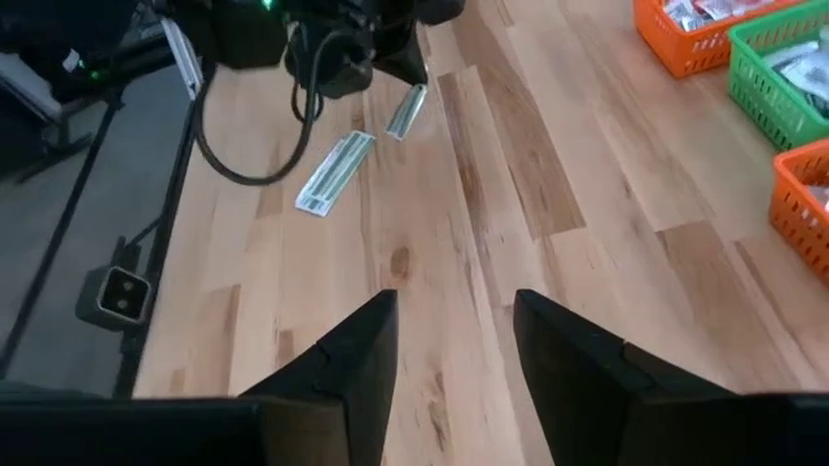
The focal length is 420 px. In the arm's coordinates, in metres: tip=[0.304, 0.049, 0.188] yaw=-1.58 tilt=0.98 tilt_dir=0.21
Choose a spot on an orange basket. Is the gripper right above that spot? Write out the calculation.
Orange basket: pixel (692, 52)
Going straight down, the gripper lands at: (536, 425)
Gap right in the picture: about 0.171 m
Gap up in the picture: about 0.273 m
Picture right, in the arm's axes = (cos(yaw), sin(yaw)) = (cos(-1.58), sin(-1.58)) = (-0.009, -1.000)
Picture up, in the arm's axes = (-sin(yaw), cos(yaw)) = (1.000, -0.009)
Move = gap right * picture right + gap up * picture up = 0.171 * (-0.009, -1.000) + 0.273 * (1.000, -0.009) = (0.271, -0.173) m
Goal = tip + move = (0.304, 0.049) + (0.271, -0.173) = (0.575, -0.124) m
Distance to move = sqrt(0.271^2 + (-0.173)^2) = 0.322 m
Lined up (within 0.02 m)? 0.322 >= 0.02, so no
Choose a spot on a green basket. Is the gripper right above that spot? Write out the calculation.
Green basket: pixel (790, 121)
Going straight down, the gripper lands at: (536, 425)
Gap right in the picture: about 0.202 m
Gap up in the picture: about 0.178 m
Picture right, in the arm's axes = (cos(yaw), sin(yaw)) = (cos(-1.58), sin(-1.58)) = (-0.009, -1.000)
Picture up, in the arm's axes = (-sin(yaw), cos(yaw)) = (1.000, -0.009)
Move = gap right * picture right + gap up * picture up = 0.202 * (-0.009, -1.000) + 0.178 * (1.000, -0.009) = (0.176, -0.204) m
Goal = tip + move = (0.304, 0.049) + (0.176, -0.204) = (0.480, -0.155) m
Distance to move = sqrt(0.176^2 + (-0.204)^2) = 0.269 m
Lined up (within 0.02 m)? 0.269 >= 0.02, so no
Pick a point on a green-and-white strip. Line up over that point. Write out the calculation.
Green-and-white strip: pixel (317, 196)
Going straight down, the gripper lands at: (536, 425)
Gap right in the picture: about -0.181 m
Gap up in the picture: about 0.216 m
Picture right, in the arm's axes = (cos(yaw), sin(yaw)) = (cos(-1.58), sin(-1.58)) = (-0.009, -1.000)
Picture up, in the arm's axes = (-sin(yaw), cos(yaw)) = (1.000, -0.009)
Move = gap right * picture right + gap up * picture up = -0.181 * (-0.009, -1.000) + 0.216 * (1.000, -0.009) = (0.218, 0.179) m
Goal = tip + move = (0.304, 0.049) + (0.218, 0.179) = (0.522, 0.228) m
Distance to move = sqrt(0.218^2 + 0.179^2) = 0.282 m
Lined up before the move (within 0.02 m)? 0.282 >= 0.02, so no
